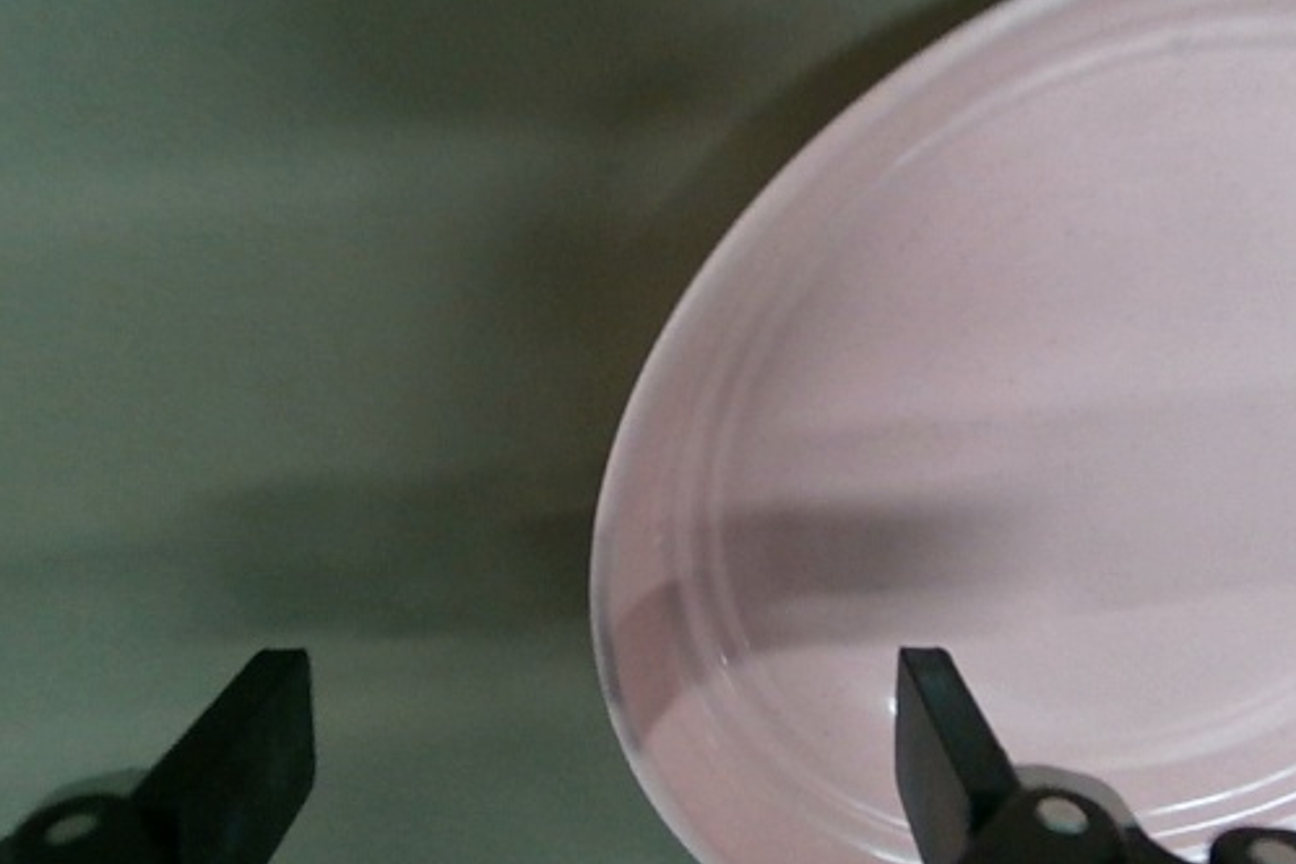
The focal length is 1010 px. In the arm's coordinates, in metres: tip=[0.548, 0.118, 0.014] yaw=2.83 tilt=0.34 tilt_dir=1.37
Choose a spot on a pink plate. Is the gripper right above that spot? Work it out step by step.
Pink plate: pixel (1081, 378)
Going straight down, the gripper lands at: (605, 673)
Error right in the picture ≈ 0.079 m
Error up in the picture ≈ 0.043 m
Picture right, in the arm's axes = (cos(yaw), sin(yaw)) = (cos(2.83), sin(2.83)) = (-0.952, 0.307)
Picture up, in the arm's axes = (-sin(yaw), cos(yaw)) = (-0.307, -0.952)
Move = error right × picture right + error up × picture up = 0.079 × (-0.952, 0.307) + 0.043 × (-0.307, -0.952) = (-0.088, -0.017) m
Target = tip + move = (0.548, 0.118) + (-0.088, -0.017) = (0.460, 0.101) m
Distance to move = √((-0.088)² + (-0.017)²) = 0.090 m
Lined up (within 0.02 m)? 0.090 ≥ 0.02, so no
